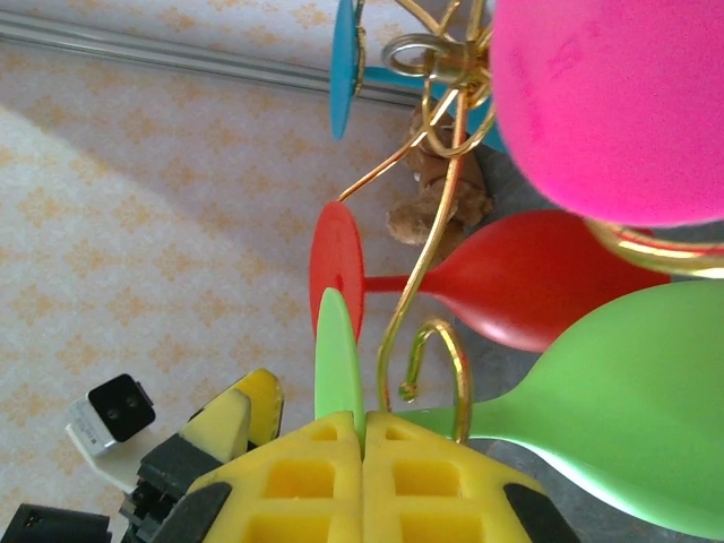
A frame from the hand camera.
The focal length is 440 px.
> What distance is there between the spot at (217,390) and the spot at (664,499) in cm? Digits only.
68.8
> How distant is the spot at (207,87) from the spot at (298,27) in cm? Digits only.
19.0
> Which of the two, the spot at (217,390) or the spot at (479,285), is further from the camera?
spot at (217,390)
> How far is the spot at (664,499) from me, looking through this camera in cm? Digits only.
11.4
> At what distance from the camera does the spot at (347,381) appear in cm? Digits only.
9.8
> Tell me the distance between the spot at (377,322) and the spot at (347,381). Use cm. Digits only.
71.1
